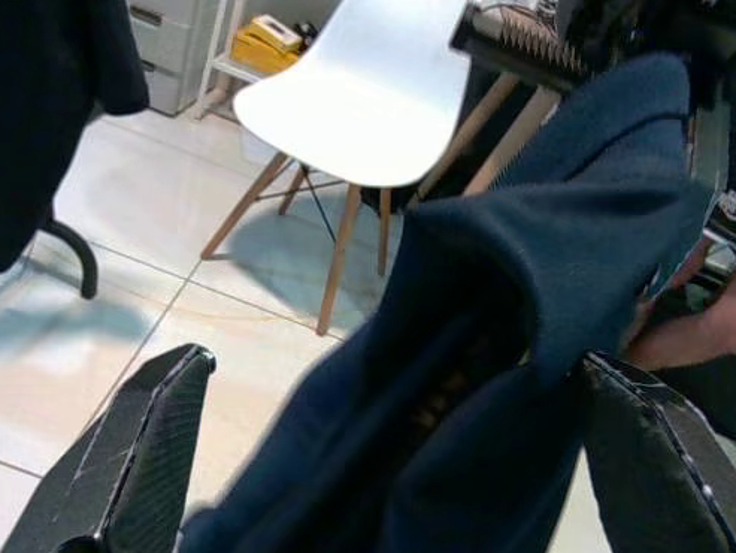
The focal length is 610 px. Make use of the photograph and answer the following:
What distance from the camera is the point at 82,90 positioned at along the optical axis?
32.95 inches

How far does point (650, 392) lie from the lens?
3.45 inches

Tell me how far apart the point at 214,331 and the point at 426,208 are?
1128 mm

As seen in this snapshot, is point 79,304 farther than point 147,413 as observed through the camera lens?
Yes

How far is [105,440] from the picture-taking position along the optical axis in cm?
7.7

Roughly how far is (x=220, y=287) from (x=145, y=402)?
1.264m

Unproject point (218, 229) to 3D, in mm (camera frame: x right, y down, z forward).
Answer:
(-367, -116, 1483)

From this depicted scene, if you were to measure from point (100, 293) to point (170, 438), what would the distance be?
46.83 inches

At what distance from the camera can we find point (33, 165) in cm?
83.0

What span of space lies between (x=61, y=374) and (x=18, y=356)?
0.256 ft

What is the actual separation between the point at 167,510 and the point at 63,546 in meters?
0.018

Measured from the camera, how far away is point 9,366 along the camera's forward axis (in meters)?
0.966

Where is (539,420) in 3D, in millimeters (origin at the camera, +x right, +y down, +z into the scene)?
(30, 25, 106)

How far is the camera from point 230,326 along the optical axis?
1.226 metres

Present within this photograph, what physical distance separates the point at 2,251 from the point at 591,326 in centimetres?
96.7

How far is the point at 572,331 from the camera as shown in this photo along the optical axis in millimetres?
100

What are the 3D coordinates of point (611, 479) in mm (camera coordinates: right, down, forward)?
(36, 30, 91)

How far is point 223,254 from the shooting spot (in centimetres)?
141.3

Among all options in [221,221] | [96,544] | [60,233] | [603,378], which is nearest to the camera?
[96,544]

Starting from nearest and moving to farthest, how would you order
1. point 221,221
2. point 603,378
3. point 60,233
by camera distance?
point 603,378 → point 60,233 → point 221,221

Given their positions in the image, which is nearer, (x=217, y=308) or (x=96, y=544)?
(x=96, y=544)

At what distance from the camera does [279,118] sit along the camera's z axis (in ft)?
3.935

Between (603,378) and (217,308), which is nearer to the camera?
(603,378)
